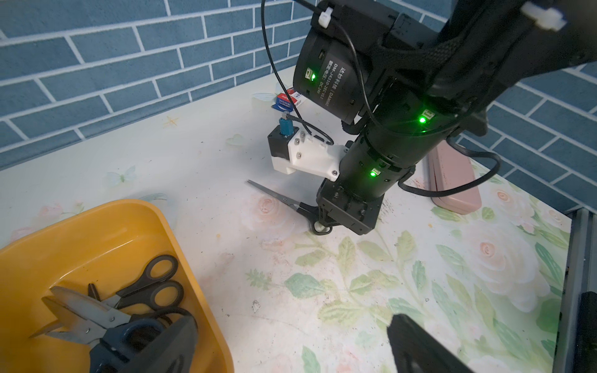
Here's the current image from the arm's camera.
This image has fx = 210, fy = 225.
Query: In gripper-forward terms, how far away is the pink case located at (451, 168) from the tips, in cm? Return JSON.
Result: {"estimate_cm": 30.1}
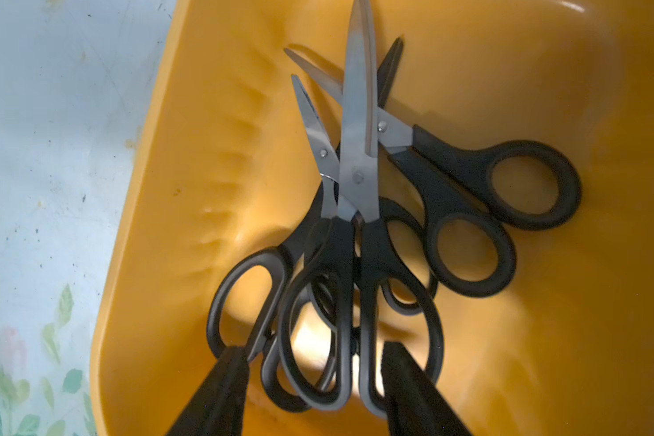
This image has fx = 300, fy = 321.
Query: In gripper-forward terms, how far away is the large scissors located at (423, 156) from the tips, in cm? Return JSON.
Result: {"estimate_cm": 6.1}
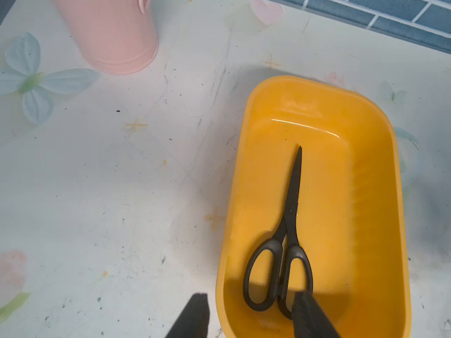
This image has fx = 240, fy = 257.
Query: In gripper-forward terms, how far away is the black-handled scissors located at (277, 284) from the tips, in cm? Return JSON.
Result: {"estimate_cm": 9.7}
